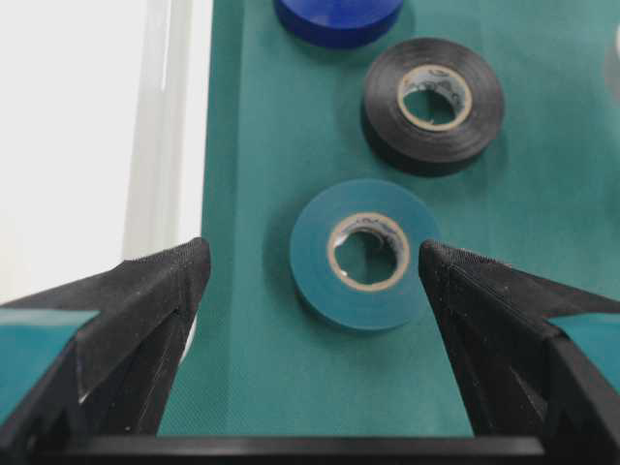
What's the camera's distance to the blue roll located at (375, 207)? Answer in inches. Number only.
11.3
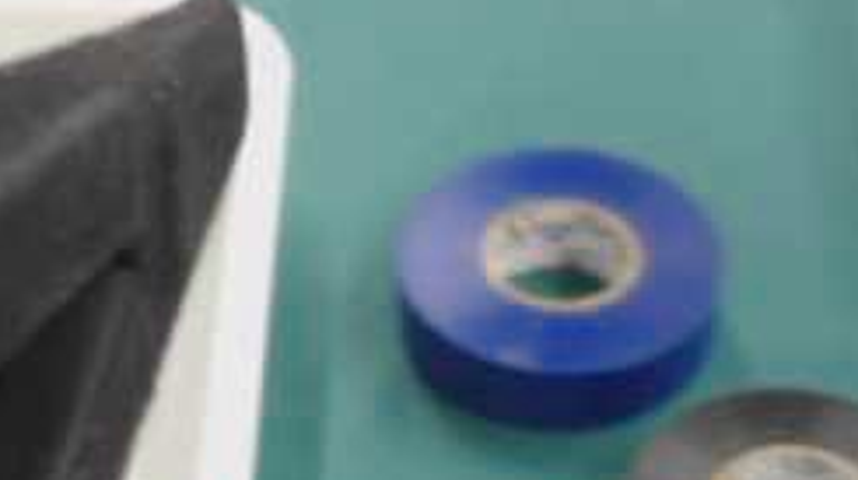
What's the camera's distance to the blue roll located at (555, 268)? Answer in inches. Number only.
21.0
